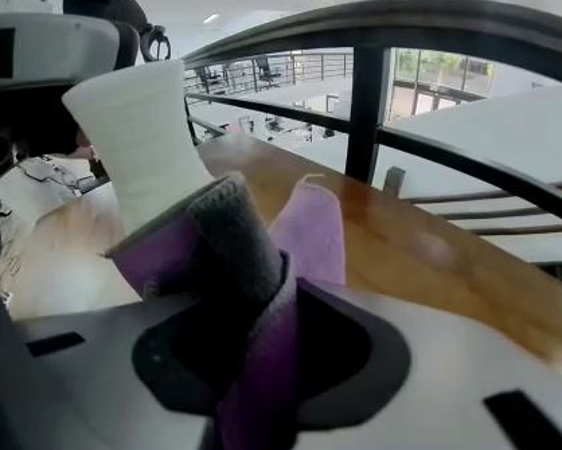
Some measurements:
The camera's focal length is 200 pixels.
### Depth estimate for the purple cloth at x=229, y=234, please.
Roughly 3.0 inches

